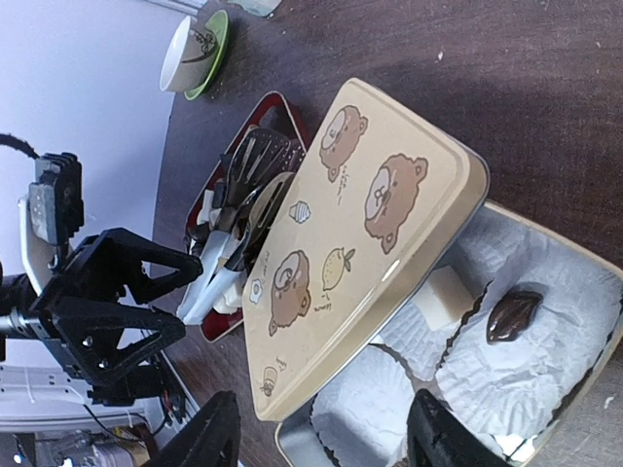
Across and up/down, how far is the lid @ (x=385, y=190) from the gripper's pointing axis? You'd move 0.027 meters to the right and 0.049 meters up.
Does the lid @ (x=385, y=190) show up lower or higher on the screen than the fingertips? The lid @ (x=385, y=190) is higher in the image.
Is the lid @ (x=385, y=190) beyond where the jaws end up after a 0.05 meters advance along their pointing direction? yes
